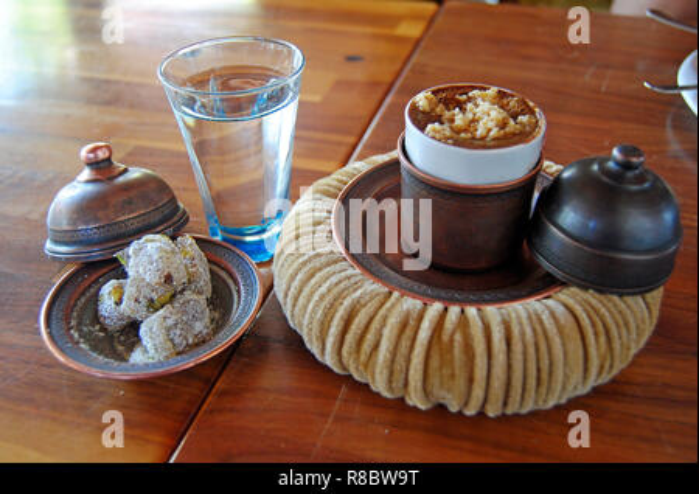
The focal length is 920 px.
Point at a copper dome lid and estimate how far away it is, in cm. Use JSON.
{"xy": [608, 224], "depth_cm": 38.0}
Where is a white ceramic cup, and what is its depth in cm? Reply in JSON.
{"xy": [471, 157], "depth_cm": 38.6}
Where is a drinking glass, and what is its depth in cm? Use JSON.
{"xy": [238, 132], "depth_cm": 45.8}
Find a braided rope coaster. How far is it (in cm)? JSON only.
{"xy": [446, 333], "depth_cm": 38.3}
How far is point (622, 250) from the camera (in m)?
0.381
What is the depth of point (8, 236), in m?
0.503
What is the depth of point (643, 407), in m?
0.398
